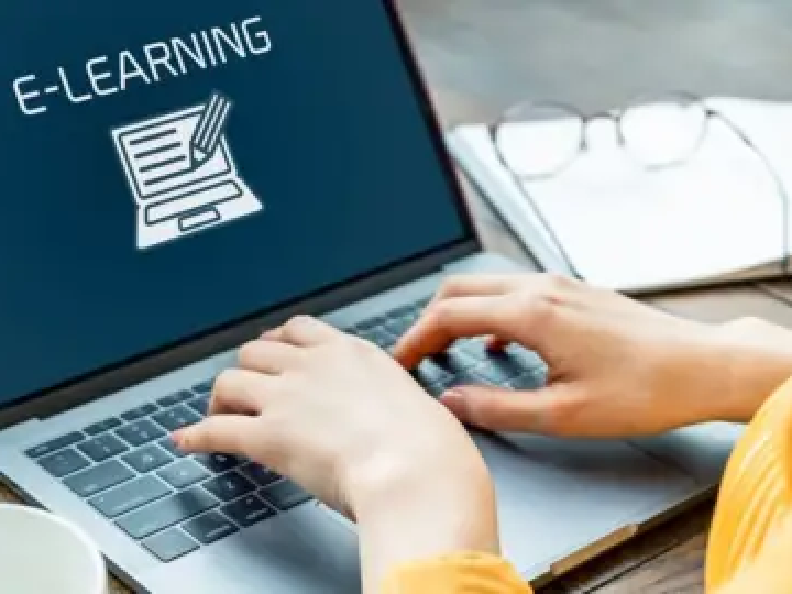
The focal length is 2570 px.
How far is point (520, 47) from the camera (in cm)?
162.0
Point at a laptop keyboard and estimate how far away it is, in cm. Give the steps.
Position in the image: (225, 482)
Opposite edges: (80, 496), (533, 355)
Apparent size = √((533 − 80)² + (496 − 355)²) = 474 px
Physical size ≈ 20.6 cm
Depth = focal length × physical size ÷ apparent size = 2570 × 20.6 ÷ 474 = 111.7 cm
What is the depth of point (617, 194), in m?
1.400
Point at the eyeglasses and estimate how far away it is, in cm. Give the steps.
Position in the image: (634, 135)
Opposite edges: (493, 137), (766, 157)
Apparent size = √((766 − 493)² + (157 − 137)²) = 274 px
Physical size ≈ 15.4 cm
Depth = focal length × physical size ÷ apparent size = 2570 × 15.4 ÷ 274 = 144.4 cm
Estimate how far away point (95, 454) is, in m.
1.135
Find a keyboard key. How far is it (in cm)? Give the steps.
Position in the image: (166, 513)
Opposite edges: (122, 529), (212, 498)
Apparent size = √((212 − 122)² + (529 − 498)²) = 95 px
Physical size ≈ 4.1 cm
Depth = focal length × physical size ÷ apparent size = 2570 × 4.1 ÷ 95 = 110.9 cm
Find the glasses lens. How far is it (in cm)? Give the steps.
Position in the image: (540, 139)
Opposite edges: (496, 148), (581, 128)
Apparent size = √((581 − 496)² + (148 − 128)²) = 87 px
Physical size ≈ 5.0 cm
Depth = focal length × physical size ÷ apparent size = 2570 × 5.0 ÷ 87 = 147.7 cm
